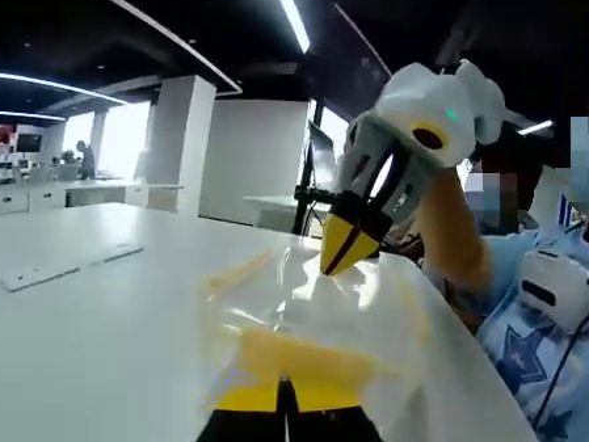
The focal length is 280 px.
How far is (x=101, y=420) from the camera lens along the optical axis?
0.101 meters

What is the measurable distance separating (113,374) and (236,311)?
0.163 metres

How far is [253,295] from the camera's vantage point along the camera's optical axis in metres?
0.347

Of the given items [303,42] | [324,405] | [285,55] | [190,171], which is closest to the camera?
[324,405]

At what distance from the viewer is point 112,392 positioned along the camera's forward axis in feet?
0.417

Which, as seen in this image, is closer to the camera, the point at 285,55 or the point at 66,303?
the point at 66,303

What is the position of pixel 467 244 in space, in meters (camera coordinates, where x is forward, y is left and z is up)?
(0.334, -0.244, -0.026)

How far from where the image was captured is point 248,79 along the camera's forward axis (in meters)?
4.553

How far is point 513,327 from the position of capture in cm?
25.6

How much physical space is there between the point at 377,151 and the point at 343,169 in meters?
0.031

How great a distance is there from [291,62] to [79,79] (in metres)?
3.918

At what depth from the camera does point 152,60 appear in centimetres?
349.1

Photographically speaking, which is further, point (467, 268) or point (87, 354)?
point (467, 268)

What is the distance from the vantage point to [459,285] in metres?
0.368

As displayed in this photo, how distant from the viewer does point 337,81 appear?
37.09 inches

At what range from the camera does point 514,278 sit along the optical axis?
0.315 metres

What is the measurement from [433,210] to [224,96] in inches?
217.48

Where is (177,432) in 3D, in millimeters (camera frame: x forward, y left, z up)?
(114, 67, -120)

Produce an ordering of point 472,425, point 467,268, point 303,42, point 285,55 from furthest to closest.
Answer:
1. point 285,55
2. point 303,42
3. point 467,268
4. point 472,425

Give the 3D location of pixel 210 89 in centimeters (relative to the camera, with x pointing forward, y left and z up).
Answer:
(445.4, 147.0, 241.1)

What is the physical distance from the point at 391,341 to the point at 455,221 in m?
0.178

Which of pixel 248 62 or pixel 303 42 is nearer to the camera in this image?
pixel 303 42

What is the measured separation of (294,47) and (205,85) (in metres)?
1.793
